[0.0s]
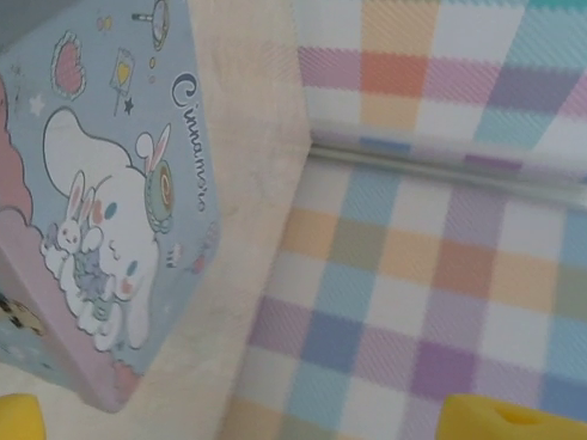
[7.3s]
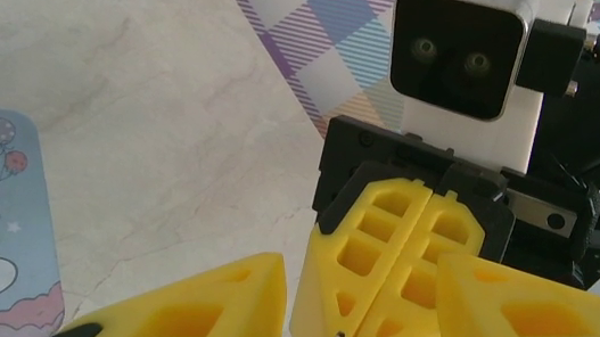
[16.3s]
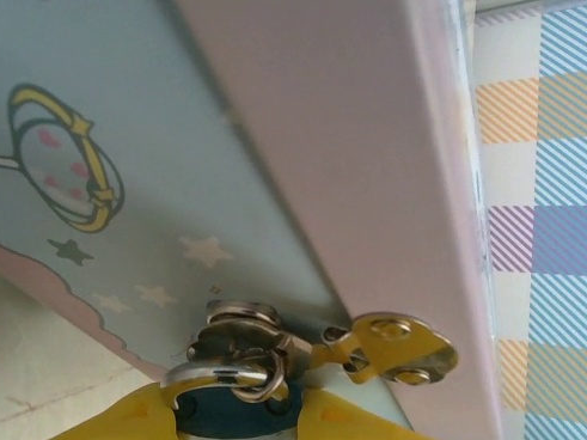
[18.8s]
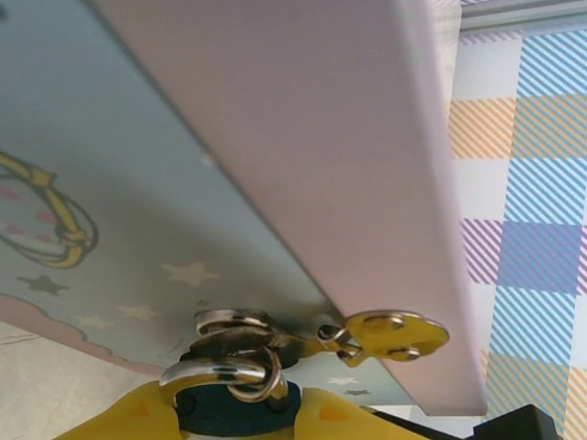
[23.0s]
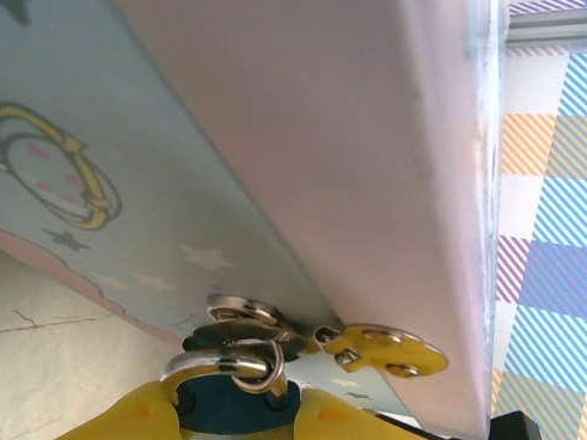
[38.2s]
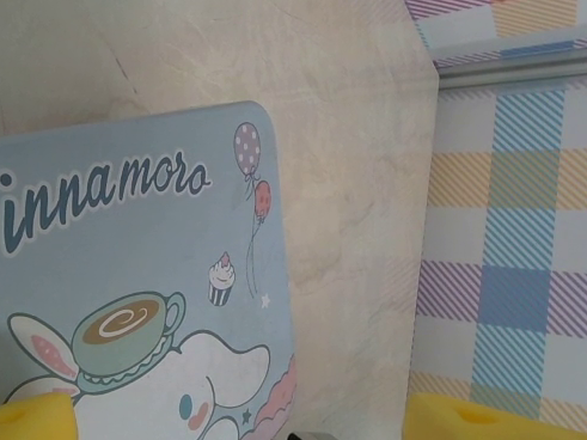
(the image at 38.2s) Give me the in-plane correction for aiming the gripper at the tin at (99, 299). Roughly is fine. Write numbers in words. Three centimetres left; one centimetre up
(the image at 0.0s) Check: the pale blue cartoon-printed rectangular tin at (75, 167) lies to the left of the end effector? Yes
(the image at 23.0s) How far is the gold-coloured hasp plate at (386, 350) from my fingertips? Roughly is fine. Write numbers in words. Three centimetres
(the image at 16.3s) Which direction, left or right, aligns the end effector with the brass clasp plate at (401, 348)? Right
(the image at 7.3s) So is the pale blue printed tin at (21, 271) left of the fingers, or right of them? Left
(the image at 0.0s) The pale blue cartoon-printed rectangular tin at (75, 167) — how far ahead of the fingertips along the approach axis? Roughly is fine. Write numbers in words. Eight centimetres
